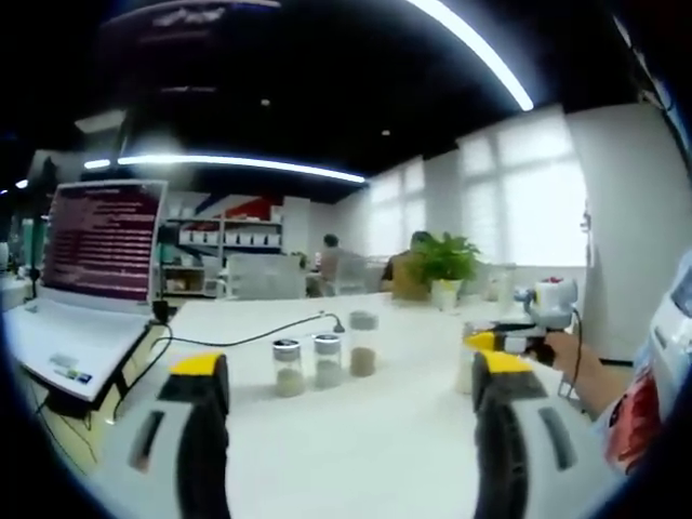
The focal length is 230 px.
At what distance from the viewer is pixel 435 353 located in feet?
1.65

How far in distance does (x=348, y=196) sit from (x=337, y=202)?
541 mm

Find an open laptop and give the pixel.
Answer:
(103,243)

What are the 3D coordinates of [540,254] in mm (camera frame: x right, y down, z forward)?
(2019, -23, 1797)

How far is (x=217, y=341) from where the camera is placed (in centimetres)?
50.6

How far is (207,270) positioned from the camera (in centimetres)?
293.7

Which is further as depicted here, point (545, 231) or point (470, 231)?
point (470, 231)

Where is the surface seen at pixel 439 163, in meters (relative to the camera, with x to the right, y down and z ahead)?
(1.324, -1.402, 3.021)

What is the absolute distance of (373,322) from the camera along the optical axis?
41.2 centimetres

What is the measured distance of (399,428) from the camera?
0.24m

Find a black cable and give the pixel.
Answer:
(249, 342)

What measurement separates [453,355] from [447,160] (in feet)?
10.30

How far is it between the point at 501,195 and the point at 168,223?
20.054 feet

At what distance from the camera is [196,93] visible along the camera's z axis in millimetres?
1660

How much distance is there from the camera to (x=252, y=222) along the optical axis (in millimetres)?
4757

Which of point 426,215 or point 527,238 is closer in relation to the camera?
point 527,238

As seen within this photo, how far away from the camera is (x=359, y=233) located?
4.88 meters

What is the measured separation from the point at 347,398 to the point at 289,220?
17.466 feet

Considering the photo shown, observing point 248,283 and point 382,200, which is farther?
point 382,200

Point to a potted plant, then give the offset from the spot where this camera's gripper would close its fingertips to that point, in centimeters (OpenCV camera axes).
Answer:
(446, 264), offset (46.7, -1.3, 92.2)
